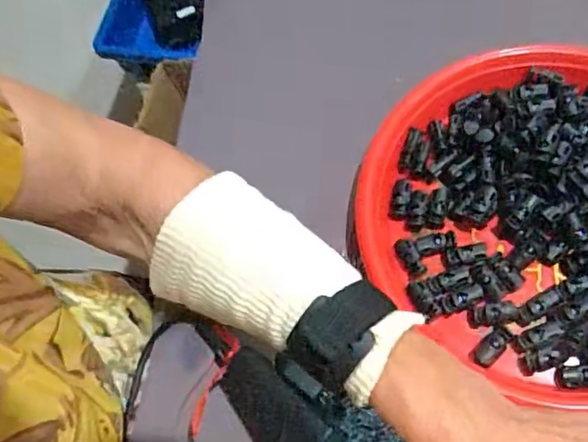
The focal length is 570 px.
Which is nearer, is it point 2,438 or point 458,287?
point 2,438

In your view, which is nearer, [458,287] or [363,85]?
[458,287]

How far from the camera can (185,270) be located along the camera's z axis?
29.7cm

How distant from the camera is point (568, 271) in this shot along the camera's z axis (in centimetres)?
34.0

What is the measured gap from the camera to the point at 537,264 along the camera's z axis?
1.133 ft

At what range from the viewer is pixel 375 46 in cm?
50.8

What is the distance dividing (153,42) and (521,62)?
61.6 cm

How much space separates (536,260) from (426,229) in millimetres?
75

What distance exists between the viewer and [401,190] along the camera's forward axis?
1.256 ft

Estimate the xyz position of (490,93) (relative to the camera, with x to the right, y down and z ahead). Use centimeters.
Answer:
(14.3, -9.2, 39.7)

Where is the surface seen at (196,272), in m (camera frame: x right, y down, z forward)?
(-0.047, 0.026, 0.294)

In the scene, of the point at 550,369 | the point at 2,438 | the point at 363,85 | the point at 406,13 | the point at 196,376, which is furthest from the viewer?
the point at 363,85

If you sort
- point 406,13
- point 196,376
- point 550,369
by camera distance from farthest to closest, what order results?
point 406,13
point 196,376
point 550,369

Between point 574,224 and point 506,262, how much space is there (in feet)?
0.165

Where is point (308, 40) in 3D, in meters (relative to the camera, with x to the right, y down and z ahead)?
(0.016, -0.160, 0.521)

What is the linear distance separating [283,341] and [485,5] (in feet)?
1.128

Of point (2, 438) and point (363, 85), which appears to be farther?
point (363, 85)

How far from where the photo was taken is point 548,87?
1.259 feet

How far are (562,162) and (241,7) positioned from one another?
1.018 feet

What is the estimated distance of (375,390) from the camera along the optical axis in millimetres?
256

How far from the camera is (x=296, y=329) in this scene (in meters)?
0.273

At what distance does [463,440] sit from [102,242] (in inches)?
8.12

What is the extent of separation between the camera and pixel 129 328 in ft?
1.252
